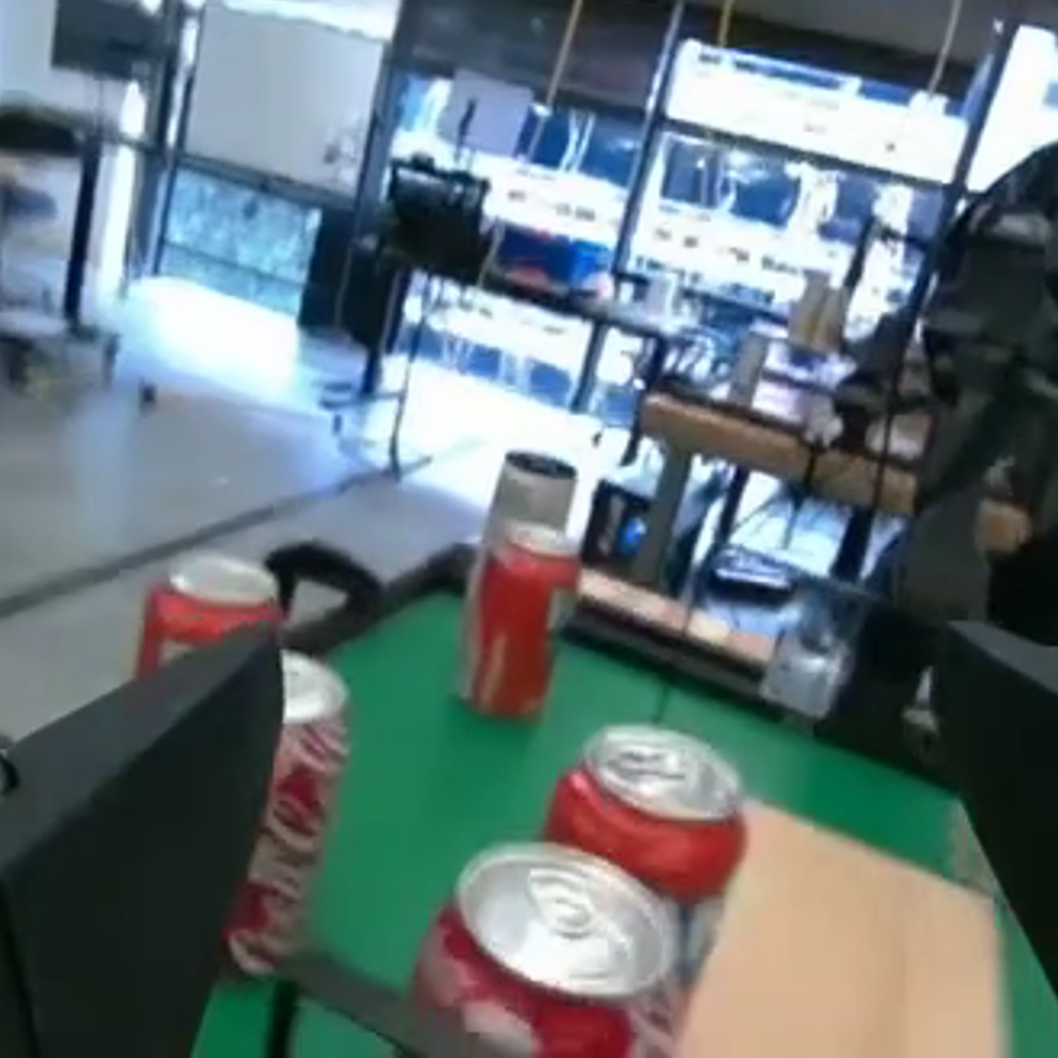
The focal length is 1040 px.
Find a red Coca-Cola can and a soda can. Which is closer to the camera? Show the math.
Red Coca-Cola can: at (551, 940), depth ≈ 24.6 cm
Soda can: at (265, 927), depth ≈ 41.9 cm
Compare the depths: 24.6 < 41.9
Closer to the camera: red Coca-Cola can
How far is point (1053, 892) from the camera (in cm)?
8.7
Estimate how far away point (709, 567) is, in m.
3.16
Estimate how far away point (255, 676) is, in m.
0.10
